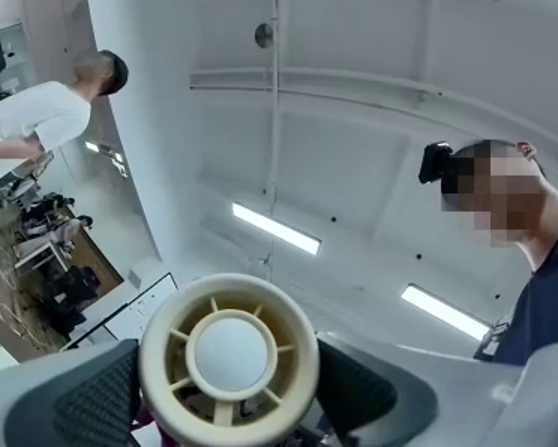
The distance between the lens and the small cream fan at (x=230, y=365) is 7 centimetres.
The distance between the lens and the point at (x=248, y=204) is 340 centimetres.
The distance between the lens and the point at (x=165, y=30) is 222 centimetres.
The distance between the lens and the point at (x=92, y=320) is 257 centimetres.
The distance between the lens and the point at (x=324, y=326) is 334 centimetres.
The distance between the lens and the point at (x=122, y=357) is 6 centimetres.
